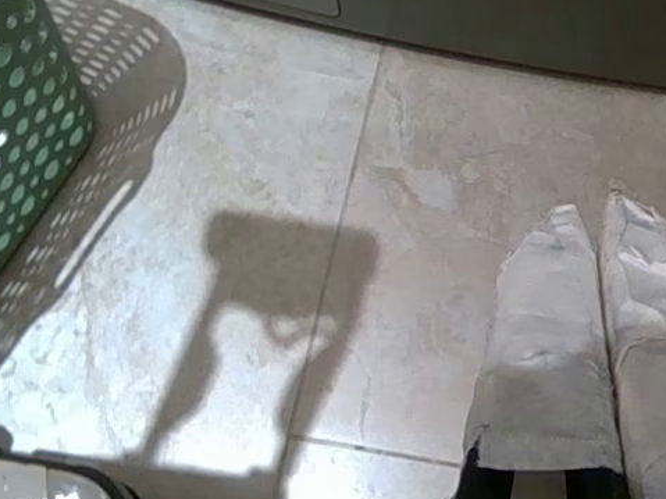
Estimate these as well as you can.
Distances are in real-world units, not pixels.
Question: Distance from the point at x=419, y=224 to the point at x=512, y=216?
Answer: 85 mm

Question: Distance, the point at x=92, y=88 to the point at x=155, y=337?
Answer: 249 mm

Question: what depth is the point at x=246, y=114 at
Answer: 871 mm

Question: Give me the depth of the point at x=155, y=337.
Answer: 813 mm

